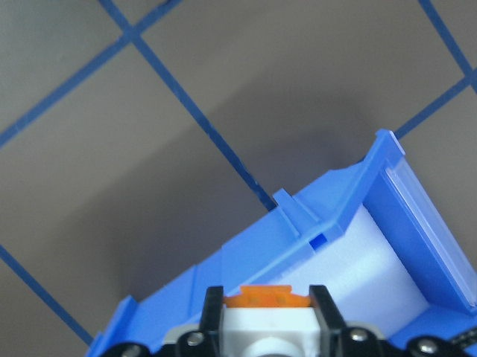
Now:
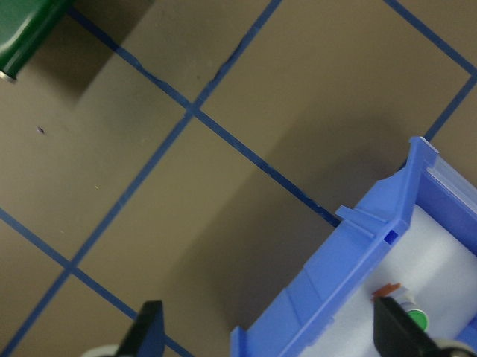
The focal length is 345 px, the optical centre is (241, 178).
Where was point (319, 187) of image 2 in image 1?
[261, 163]
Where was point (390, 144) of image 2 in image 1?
[354, 133]
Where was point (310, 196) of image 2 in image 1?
[249, 171]
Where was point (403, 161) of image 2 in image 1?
[363, 154]
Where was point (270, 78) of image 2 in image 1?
[235, 18]
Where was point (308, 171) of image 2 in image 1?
[253, 141]
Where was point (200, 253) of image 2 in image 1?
[108, 207]
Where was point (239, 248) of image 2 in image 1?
[155, 211]
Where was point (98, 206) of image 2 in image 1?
out of view
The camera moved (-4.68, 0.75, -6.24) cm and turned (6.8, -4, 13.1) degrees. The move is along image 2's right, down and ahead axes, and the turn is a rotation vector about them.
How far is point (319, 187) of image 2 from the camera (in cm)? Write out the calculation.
Match in image 1: (261, 163)
Lens distortion: small
Without the rotation = (261, 163) rotated by (-6.8, 4, -13.1) degrees = (286, 197)
Shift in x = 286 - 319 = -33 px
Pixels from centre = 286 - 241 = 45 px
Depth = (focal length * move right - pixels from centre * move ahead) / shift = (345 * (-4.68) - 45 * (-6.24)) / (-33) = (-1614.6 - (-280.8)) / (-33) = -1333.8 / (-33) = 40.4 cm
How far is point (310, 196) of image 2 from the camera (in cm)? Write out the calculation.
Match in image 1: (249, 171)
Lens distortion: small
Without the rotation = (249, 171) rotated by (-6.8, 4, -13.1) degrees = (276, 207)
Shift in x = 276 - 310 = -34 px
Pixels from centre = 276 - 241 = 35 px
Depth = (focal length * move right - pixels from centre * move ahead) / shift = (345 * (-4.68) - 35 * (-6.24)) / (-34) = (-1614.6 - (-218.4)) / (-34) = -1396.2 / (-34) = 41.1 cm
